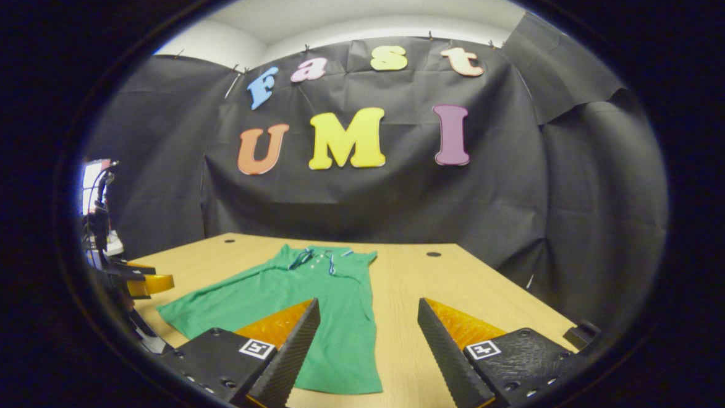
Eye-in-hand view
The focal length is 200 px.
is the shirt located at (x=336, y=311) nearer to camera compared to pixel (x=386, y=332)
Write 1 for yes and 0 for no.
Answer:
0
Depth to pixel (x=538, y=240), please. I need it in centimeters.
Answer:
56.5 cm
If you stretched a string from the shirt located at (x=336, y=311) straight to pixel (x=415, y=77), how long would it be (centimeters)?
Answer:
109.3 cm
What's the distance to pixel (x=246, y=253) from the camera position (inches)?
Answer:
22.3 in
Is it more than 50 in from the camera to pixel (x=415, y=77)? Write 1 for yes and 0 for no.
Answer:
0
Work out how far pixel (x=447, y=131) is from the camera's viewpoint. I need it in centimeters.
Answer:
73.5 cm
